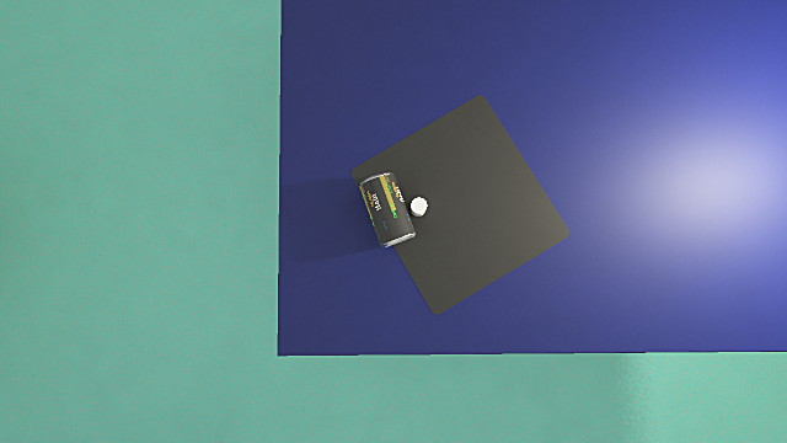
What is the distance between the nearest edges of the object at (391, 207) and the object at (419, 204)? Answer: 0.7 centimeters
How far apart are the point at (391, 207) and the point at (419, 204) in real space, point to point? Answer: 5.2 centimeters
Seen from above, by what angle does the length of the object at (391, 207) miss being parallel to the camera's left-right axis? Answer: 70°
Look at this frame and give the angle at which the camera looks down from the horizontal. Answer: 85°
